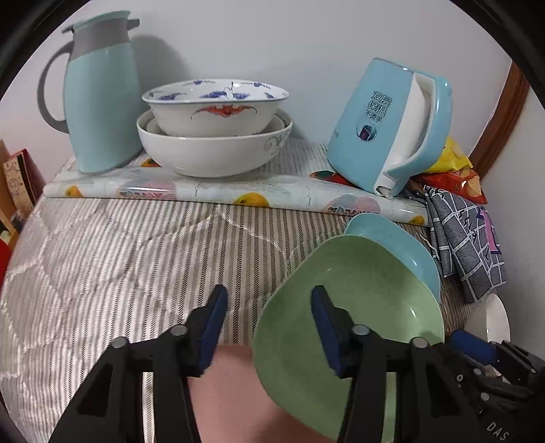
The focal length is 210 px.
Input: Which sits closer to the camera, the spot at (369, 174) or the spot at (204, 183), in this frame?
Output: The spot at (204, 183)
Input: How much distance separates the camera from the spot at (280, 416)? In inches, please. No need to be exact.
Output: 5 inches
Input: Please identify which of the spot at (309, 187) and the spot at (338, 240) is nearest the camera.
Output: The spot at (338, 240)
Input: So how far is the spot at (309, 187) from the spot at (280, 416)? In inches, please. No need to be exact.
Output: 9 inches
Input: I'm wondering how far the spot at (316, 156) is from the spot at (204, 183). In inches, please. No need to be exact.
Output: 8 inches
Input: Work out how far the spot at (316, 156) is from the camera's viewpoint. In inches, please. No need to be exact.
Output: 13 inches
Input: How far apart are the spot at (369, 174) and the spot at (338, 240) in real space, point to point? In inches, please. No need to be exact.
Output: 6 inches
